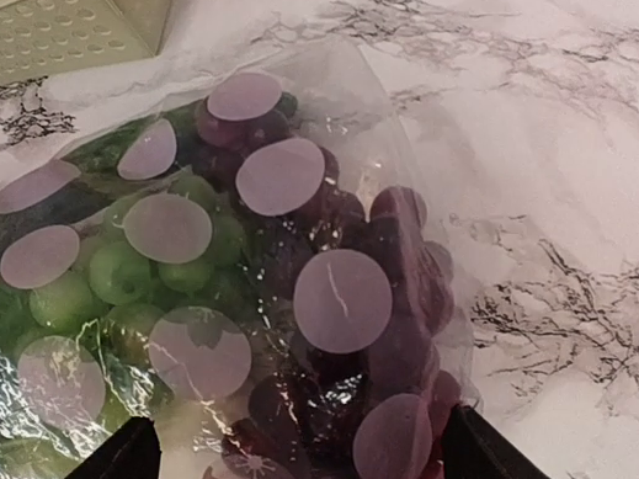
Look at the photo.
| camera proximity the surface at x=605, y=150 vs the surface at x=24, y=15 | the surface at x=24, y=15 |
| distance from camera to the surface at x=510, y=81 | 0.191 m |
| closer to viewer the surface at x=75, y=83 vs the surface at x=56, y=31 | the surface at x=56, y=31 |
| depth of the surface at x=586, y=175 | 0.179 m |
| depth reading for the surface at x=405, y=149 | 0.189 m |
| the surface at x=605, y=150 ↔ the surface at x=56, y=31 distance | 0.289 m |
| 3D distance between the surface at x=24, y=15 and the surface at x=75, y=83 | 0.069 m |
